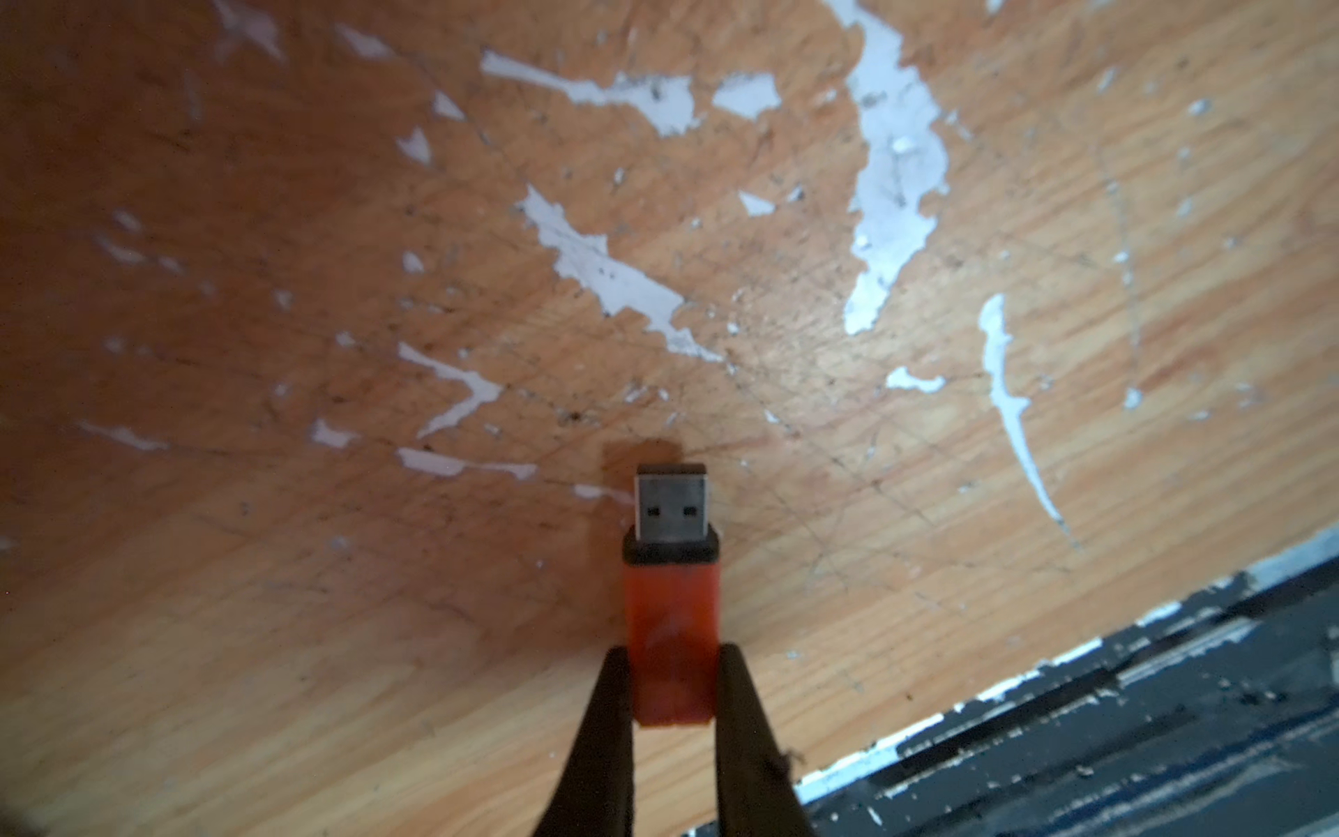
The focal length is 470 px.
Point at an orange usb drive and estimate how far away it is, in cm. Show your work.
Location: (671, 545)
Endpoints: (669, 465), (675, 724)
Span in pixels = sqrt((675 - 669)**2 + (724 - 465)**2) = 259 px
Physical span ~ 4.8 cm
Distance from the camera = focal length * physical span / span in pixels = 470 * 4.8 / 259 = 8.7 cm
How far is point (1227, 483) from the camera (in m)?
0.098
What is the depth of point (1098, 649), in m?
0.117
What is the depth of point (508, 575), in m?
0.089
